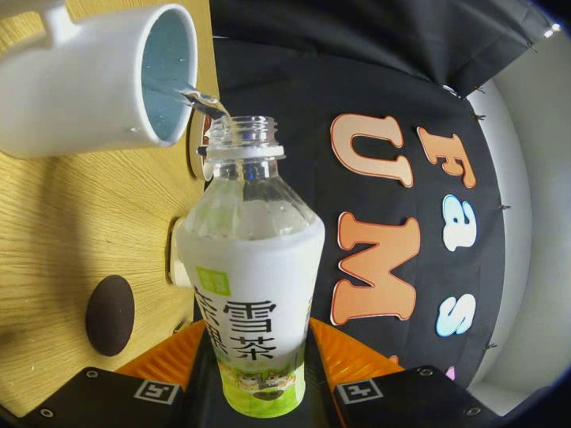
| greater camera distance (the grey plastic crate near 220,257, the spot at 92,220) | no grey plastic crate visible |
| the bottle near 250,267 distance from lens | 0.079 m |
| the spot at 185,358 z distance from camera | 0.093 m |
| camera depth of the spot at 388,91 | 0.906 m |
